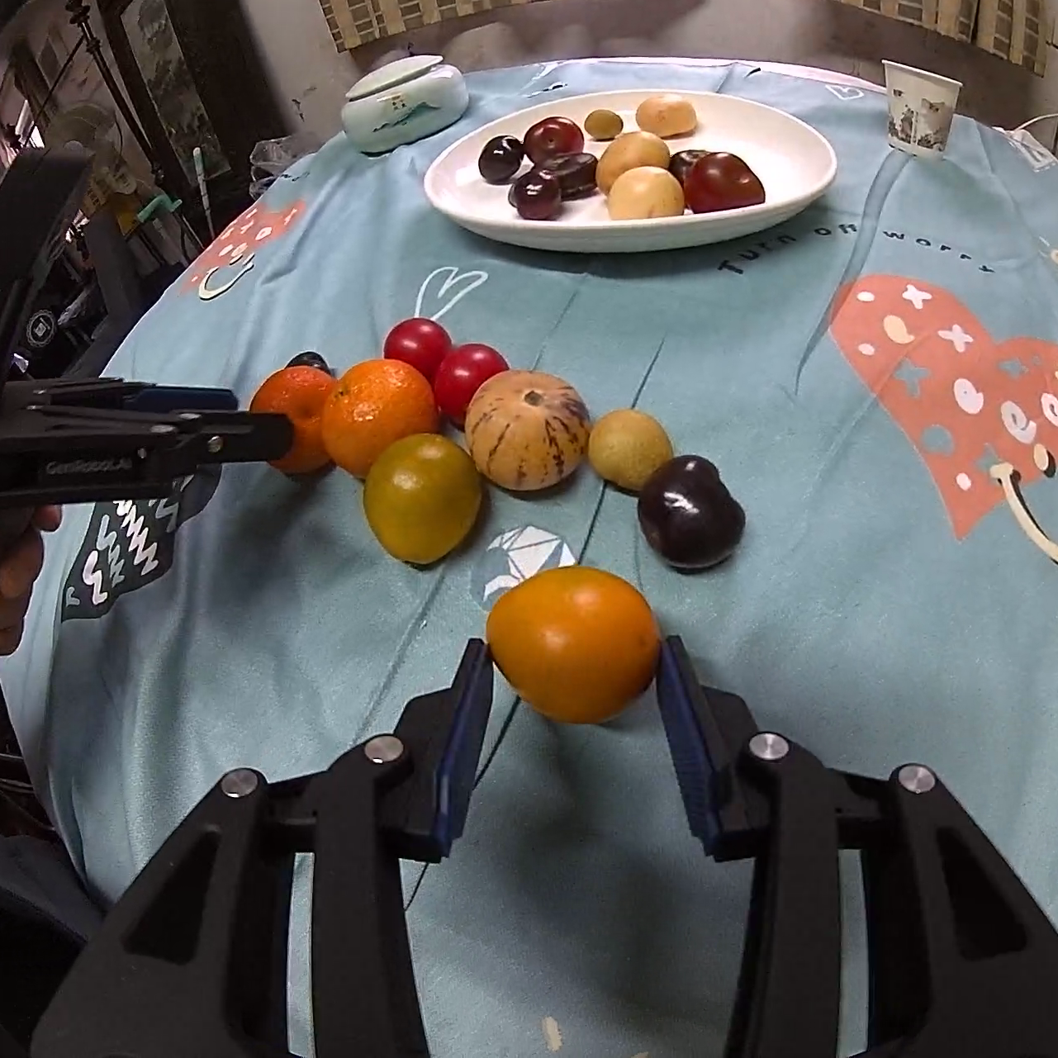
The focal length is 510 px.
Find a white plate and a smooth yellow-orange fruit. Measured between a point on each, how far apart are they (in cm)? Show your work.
White plate: at (789, 154), depth ≈ 24.4 cm
Smooth yellow-orange fruit: at (573, 638), depth ≈ 10.2 cm
Difference across the image ≈ 29.7 cm
Depth difference = 24.4 − 10.2 = 14.2 cm
Distance = √(difference across the image² + depth difference²) = √(29.7² + 14.2²) = 32.9 cm
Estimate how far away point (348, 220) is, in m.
0.31
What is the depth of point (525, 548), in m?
0.17
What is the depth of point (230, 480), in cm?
20.5
